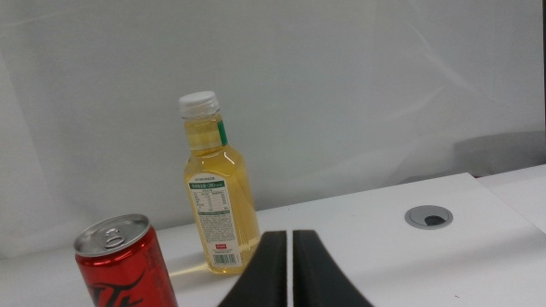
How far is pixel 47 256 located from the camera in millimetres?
591

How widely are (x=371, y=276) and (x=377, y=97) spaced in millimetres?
272

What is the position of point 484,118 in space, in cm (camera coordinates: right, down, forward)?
(32.3, -5.4, 64.5)

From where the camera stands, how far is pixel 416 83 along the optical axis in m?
0.61

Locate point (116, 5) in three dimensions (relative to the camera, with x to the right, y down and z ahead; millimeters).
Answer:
(-192, -182, 514)

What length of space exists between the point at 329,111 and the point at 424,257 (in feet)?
0.79

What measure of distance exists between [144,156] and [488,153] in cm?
52.5

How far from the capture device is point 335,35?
0.56m

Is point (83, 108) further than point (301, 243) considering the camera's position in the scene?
Yes

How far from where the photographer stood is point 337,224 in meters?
0.54

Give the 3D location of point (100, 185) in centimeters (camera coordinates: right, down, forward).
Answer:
(-24.3, 4.4, 59.2)

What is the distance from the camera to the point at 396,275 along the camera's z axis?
43.1 centimetres

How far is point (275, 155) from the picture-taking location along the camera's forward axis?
609 millimetres

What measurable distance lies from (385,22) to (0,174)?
560mm

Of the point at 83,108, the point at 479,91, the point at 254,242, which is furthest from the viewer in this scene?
the point at 479,91

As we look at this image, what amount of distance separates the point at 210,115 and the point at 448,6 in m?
0.38

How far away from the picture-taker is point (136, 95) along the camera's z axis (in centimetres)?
55.5

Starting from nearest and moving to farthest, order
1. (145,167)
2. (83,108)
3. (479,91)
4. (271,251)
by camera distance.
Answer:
(271,251)
(83,108)
(145,167)
(479,91)

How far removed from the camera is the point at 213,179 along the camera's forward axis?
43.2 centimetres

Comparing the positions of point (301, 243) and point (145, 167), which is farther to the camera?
point (145, 167)

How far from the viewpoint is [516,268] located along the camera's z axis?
0.41 meters

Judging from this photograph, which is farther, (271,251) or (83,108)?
(83,108)

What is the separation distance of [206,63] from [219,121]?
14.4cm
